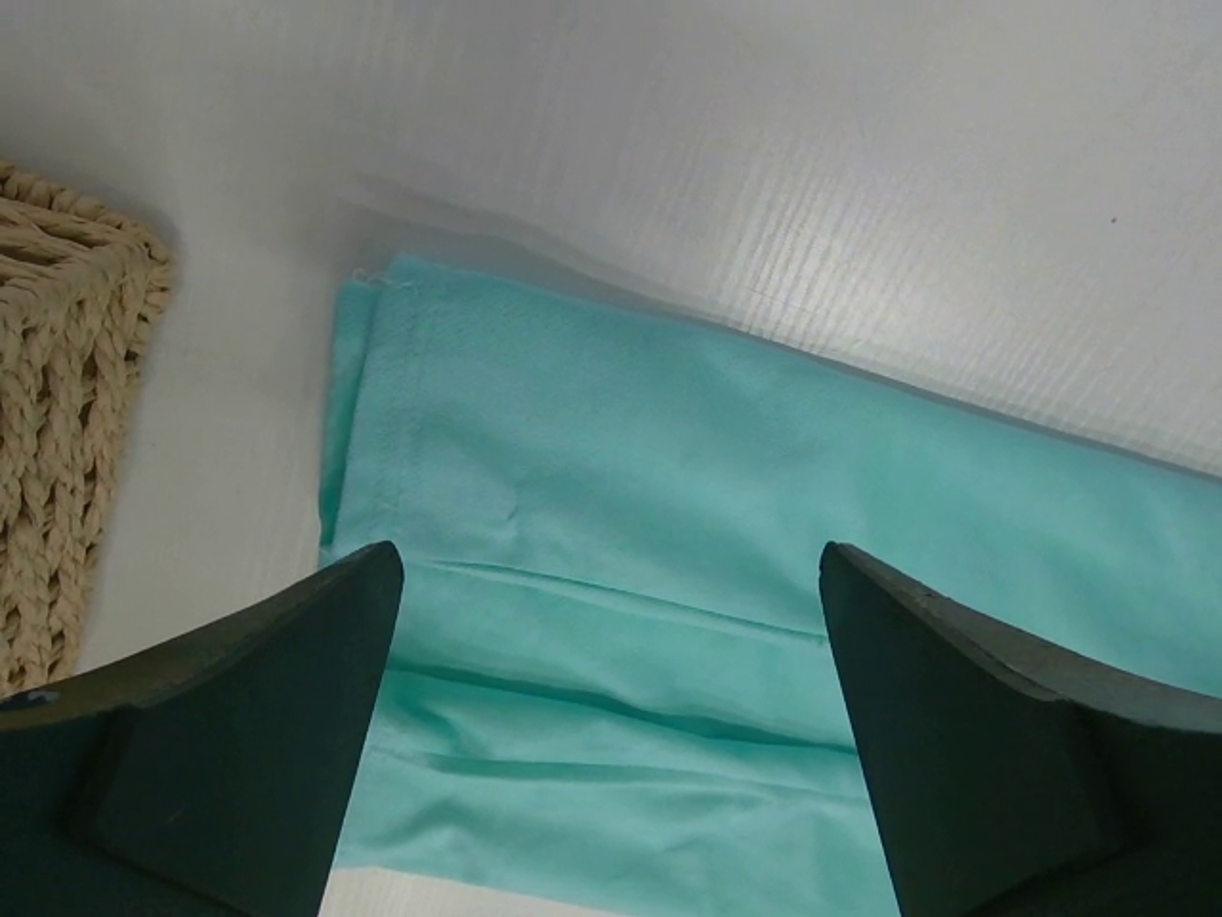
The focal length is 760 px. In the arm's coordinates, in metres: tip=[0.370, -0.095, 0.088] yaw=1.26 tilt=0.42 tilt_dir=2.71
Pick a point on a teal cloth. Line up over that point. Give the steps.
Teal cloth: pixel (608, 491)
Going straight down, the gripper lands at: (593, 417)
Offset right in the image ≈ 0.004 m
Offset up in the image ≈ -0.023 m
Image right, in the arm's axes = (cos(yaw), sin(yaw)) = (cos(1.26), sin(1.26)) = (0.306, 0.952)
Image up, in the arm's axes = (-sin(yaw), cos(yaw)) = (-0.952, 0.306)
Move = offset right × image right + offset up × image up = 0.004 × (0.306, 0.952) + (-0.023) × (-0.952, 0.306) = (0.023, -0.003) m
Goal = tip + move = (0.370, -0.095) + (0.023, -0.003) = (0.393, -0.098) m
Distance to move = √(0.023² + (-0.003)²) = 0.023 m
Lined up already (within 0.02 m)? 0.023 ≥ 0.02, so no
